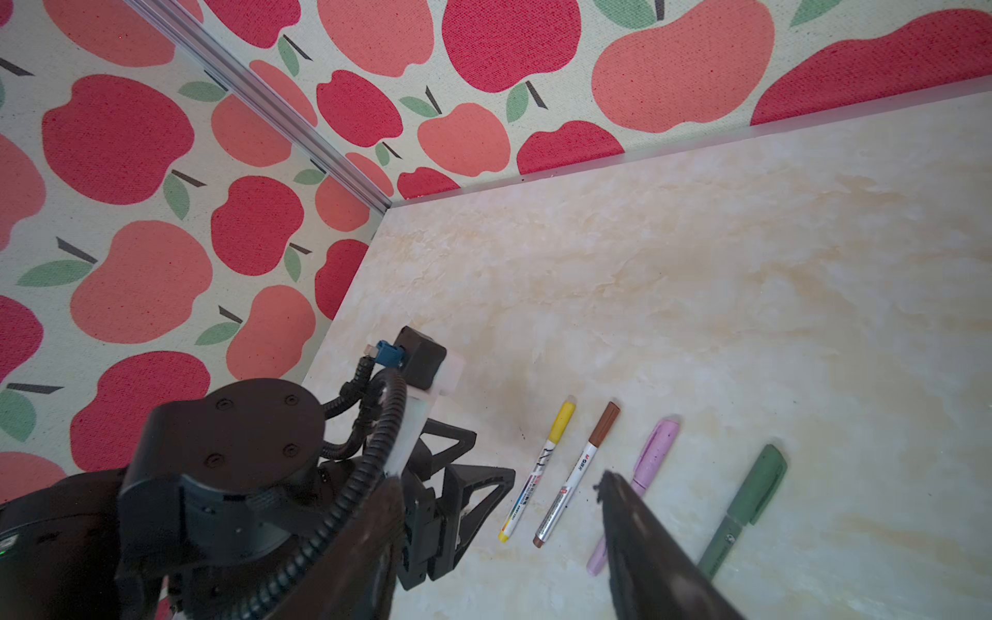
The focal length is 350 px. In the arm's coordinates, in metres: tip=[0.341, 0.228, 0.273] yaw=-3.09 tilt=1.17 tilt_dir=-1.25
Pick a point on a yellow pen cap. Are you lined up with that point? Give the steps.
Yellow pen cap: pixel (566, 409)
Where the gripper would land, going straight down: (673, 534)
Error right in the image ≈ -0.073 m
Error up in the image ≈ 0.104 m
Image right, in the arm's axes = (cos(yaw), sin(yaw)) = (cos(-3.09), sin(-3.09)) = (-0.999, -0.052)
Image up, in the arm's axes = (-sin(yaw), cos(yaw)) = (0.052, -0.999)
Move = error right × image right + error up × image up = -0.073 × (-0.999, -0.052) + 0.104 × (0.052, -0.999) = (0.078, -0.100) m
New position = tip + move = (0.341, 0.228) + (0.078, -0.100) = (0.419, 0.128) m
Distance to move = √(0.078² + (-0.100)²) = 0.127 m
Lined up (within 0.02 m)? 0.127 ≥ 0.02, so no
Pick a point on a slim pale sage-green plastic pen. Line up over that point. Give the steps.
Slim pale sage-green plastic pen: pixel (752, 498)
Where the gripper would land, going straight down: (673, 534)
Error right in the image ≈ 0.061 m
Error up in the image ≈ 0.019 m
Image right, in the arm's axes = (cos(yaw), sin(yaw)) = (cos(-3.09), sin(-3.09)) = (-0.999, -0.052)
Image up, in the arm's axes = (-sin(yaw), cos(yaw)) = (0.052, -0.999)
Move = error right × image right + error up × image up = 0.061 × (-0.999, -0.052) + 0.019 × (0.052, -0.999) = (-0.060, -0.022) m
New position = tip + move = (0.341, 0.228) + (-0.060, -0.022) = (0.281, 0.206) m
Distance to move = √((-0.060)² + (-0.022)²) = 0.064 m
Already lined up (within 0.02 m)? 0.064 ≥ 0.02, so no
